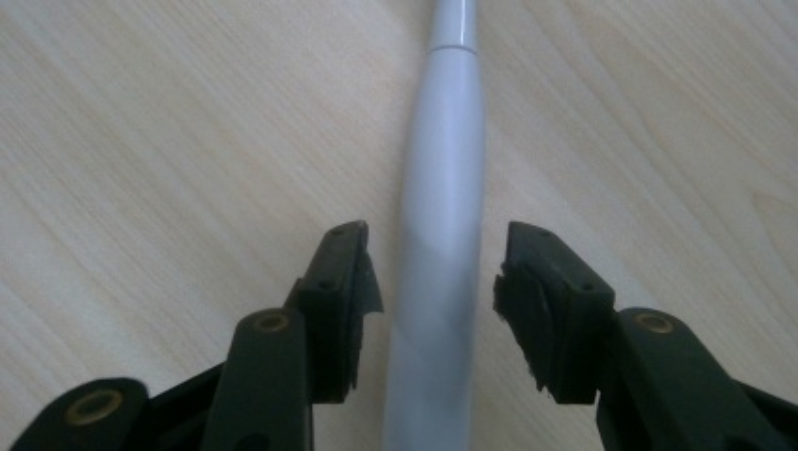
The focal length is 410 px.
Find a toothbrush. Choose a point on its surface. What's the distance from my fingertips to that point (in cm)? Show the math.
Where the fingertips would meet: at (430, 256), depth ≈ 11.2 cm
Toothbrush: at (428, 403), depth ≈ 9.5 cm
Forward = object depth - fingertip depth = 9.5 - 11.2 = -1.7 cm
Right of the fingertips ≈ -0.2 cm
Down from the fingertips ≈ 3.3 cm
Distance = √(forward² + right² + down²) = √((-1.7)² + (-0.2)² + 3.3²) = 3.7 cm
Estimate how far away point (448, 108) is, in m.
0.124
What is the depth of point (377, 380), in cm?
13.9
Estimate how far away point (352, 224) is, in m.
0.100
